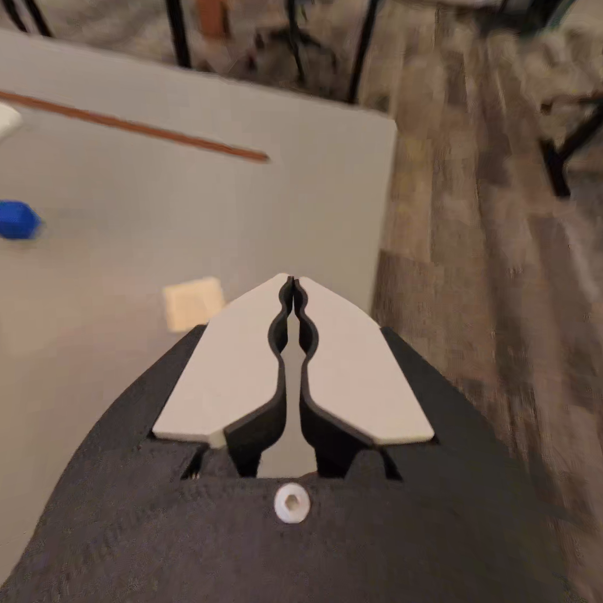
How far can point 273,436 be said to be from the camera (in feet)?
0.248

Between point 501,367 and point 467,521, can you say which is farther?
point 501,367

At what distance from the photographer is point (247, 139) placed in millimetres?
384

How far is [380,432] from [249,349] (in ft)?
0.135

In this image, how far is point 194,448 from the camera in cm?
6.2

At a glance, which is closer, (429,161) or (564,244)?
(564,244)

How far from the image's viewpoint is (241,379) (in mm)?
78

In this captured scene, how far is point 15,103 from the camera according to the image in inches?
14.68

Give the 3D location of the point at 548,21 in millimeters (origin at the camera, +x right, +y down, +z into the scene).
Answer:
(2285, -2608, 2784)

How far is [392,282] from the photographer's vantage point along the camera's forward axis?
1223 millimetres

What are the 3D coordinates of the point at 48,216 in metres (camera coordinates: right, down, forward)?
(-0.257, -0.086, 0.289)

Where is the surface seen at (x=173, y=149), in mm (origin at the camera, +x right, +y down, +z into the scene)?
(-160, -189, 360)

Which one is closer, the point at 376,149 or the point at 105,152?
the point at 105,152

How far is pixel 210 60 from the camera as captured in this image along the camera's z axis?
206.1 cm

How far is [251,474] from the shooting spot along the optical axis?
20.1 cm

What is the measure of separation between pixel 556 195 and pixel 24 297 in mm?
2188

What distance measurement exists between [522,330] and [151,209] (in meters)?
1.344

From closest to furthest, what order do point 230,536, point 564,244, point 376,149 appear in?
1. point 230,536
2. point 376,149
3. point 564,244

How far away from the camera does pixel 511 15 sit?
287.9 cm

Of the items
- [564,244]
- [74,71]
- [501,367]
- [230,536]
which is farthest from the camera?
[564,244]

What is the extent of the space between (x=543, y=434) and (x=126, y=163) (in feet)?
4.301

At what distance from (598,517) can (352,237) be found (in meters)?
1.189

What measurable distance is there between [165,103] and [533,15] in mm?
4172
